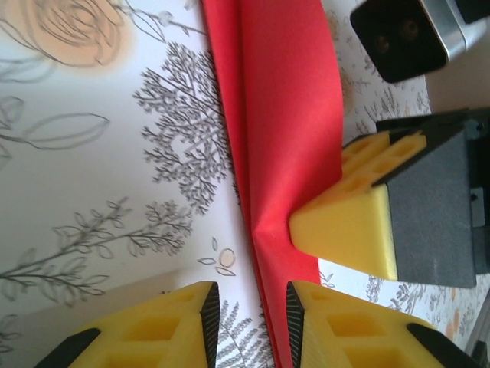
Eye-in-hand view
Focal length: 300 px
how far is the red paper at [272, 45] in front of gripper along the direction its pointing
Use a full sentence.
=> Along the gripper's pointing direction, the red paper at [272, 45] lies ahead of the fingertips by 5 centimetres.
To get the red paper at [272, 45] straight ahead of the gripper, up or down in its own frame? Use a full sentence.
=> In the gripper's frame, pointing straight at the red paper at [272, 45] requires the gripper to move up.
